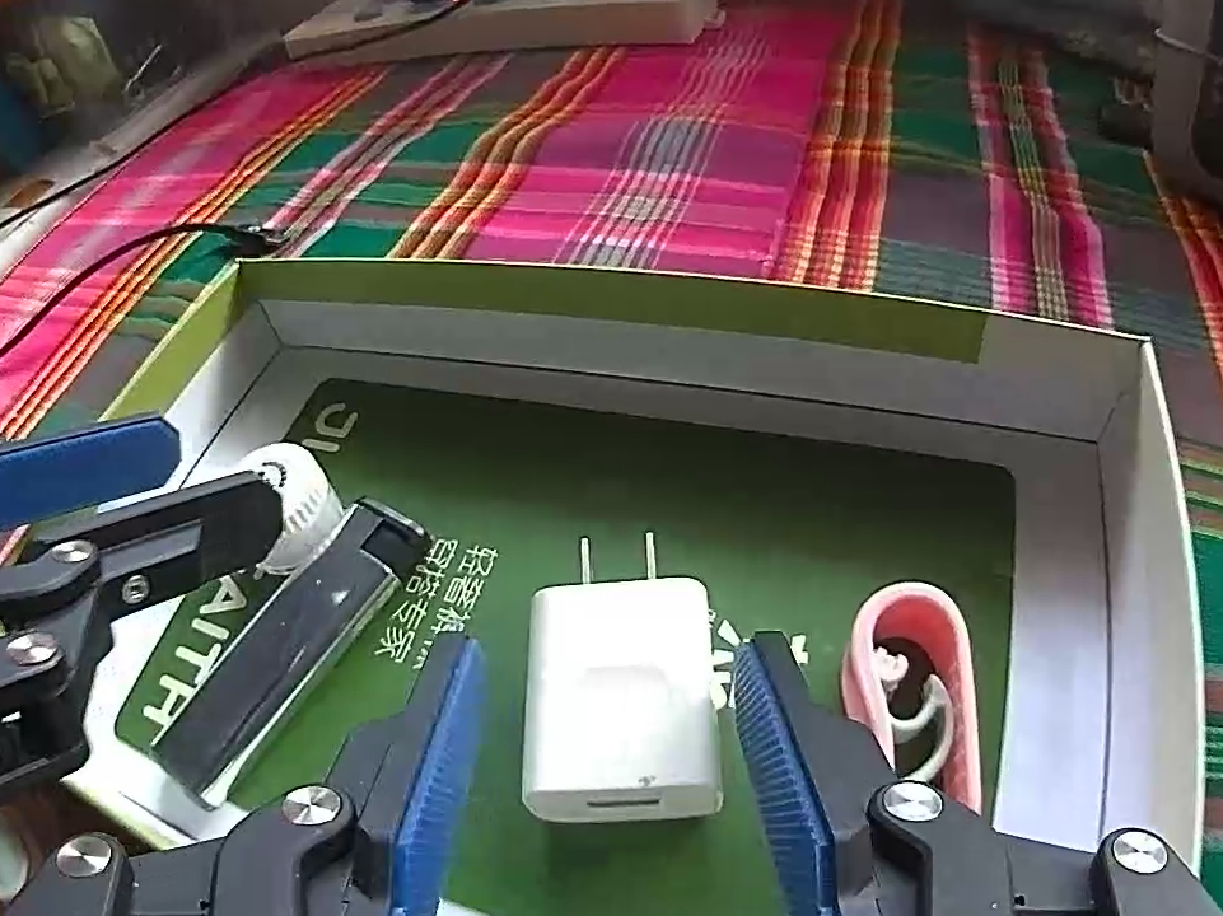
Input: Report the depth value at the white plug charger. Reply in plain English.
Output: That's 4.9 in.
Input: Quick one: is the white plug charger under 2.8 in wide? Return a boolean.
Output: True
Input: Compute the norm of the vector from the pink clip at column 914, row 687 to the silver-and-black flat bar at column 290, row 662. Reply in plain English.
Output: I'd say 4.9 in.
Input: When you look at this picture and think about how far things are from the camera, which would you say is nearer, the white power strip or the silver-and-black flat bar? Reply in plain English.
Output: the silver-and-black flat bar
